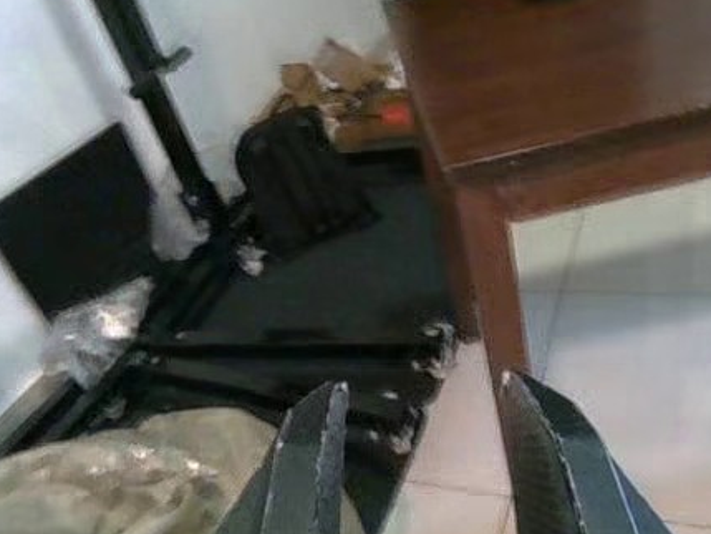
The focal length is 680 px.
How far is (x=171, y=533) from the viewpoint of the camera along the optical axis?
2.101 feet

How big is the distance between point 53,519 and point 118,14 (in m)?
1.102

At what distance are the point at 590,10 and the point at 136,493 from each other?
0.762 metres

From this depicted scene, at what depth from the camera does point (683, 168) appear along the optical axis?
549 mm

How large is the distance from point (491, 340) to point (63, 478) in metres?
0.490

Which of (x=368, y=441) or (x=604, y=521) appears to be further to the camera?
(x=368, y=441)

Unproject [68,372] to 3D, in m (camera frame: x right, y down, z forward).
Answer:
(-0.583, 0.216, 1.369)

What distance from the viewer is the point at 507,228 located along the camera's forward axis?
57.5cm

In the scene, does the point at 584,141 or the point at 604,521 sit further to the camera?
the point at 584,141

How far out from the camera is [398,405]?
1134 mm

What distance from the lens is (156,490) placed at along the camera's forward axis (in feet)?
2.282

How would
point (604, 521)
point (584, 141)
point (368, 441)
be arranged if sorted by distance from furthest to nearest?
point (368, 441) > point (584, 141) > point (604, 521)

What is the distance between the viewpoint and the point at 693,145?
536 millimetres

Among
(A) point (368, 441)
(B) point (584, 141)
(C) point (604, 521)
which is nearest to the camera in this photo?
(C) point (604, 521)

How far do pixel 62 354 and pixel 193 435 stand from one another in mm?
734

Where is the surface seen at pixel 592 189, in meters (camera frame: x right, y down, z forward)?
(0.195, -0.063, 0.555)

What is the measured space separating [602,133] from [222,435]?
1.686ft

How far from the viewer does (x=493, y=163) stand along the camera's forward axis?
0.537 meters

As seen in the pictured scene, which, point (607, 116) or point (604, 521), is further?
point (607, 116)

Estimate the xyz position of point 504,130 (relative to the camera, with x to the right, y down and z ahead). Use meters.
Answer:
(0.125, -0.113, 0.570)

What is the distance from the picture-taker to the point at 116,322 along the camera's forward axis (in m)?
1.422

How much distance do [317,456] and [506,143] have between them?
19.40 inches

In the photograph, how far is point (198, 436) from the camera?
2.533ft
